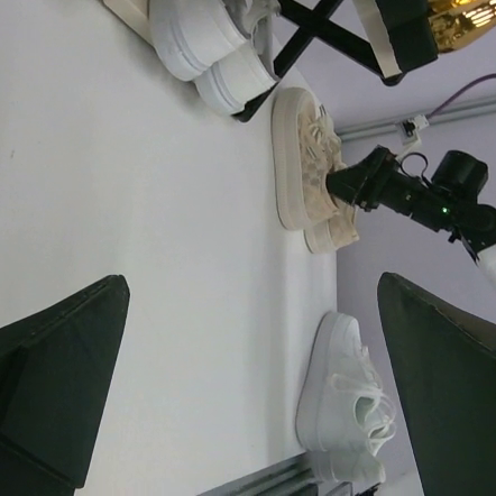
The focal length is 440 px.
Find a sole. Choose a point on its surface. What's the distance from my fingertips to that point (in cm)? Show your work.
Where the fingertips would meet: pixel (250, 283), depth ≈ 14.9 cm
Sole: pixel (293, 100), depth ≈ 73.1 cm
Ahead = object depth - fingertip depth = 73.1 - 14.9 = 58.2 cm
Right of the fingertips ≈ 7.4 cm
Down from the fingertips ≈ -23.1 cm
Straight-line distance = √(ahead² + right² + down²) = √(58.2² + 7.4² + (-23.1)²) = 63.1 cm
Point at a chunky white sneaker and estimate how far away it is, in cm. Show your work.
Pixel: (303, 164)
Edges: (295, 87), (309, 226)
Span in pixels = √((309 - 295)² + (226 - 87)²) = 140 px
True span ≈ 23.7 cm
Distance from the camera = focal length · true span / span in pixels = 440 · 23.7 / 140 = 74.5 cm
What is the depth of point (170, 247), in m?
0.460
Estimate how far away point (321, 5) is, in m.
0.553
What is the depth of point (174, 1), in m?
0.408
